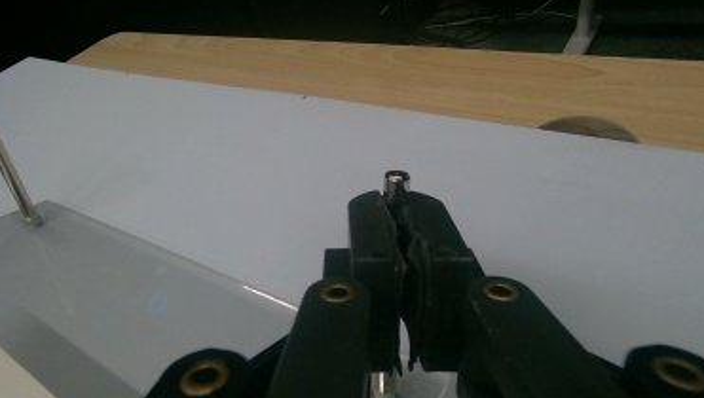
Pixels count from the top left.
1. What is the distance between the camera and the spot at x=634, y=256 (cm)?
Maybe 13.6 cm.
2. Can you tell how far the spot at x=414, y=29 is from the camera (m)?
Roughly 1.565 m from the viewpoint.
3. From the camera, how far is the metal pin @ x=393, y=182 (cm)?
Around 10.5 cm.
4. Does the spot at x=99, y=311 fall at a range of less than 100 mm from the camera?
No
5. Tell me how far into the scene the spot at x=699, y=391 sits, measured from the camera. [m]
That's 0.052 m.
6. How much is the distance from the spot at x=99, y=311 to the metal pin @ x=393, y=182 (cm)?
Approximately 14.6 cm.
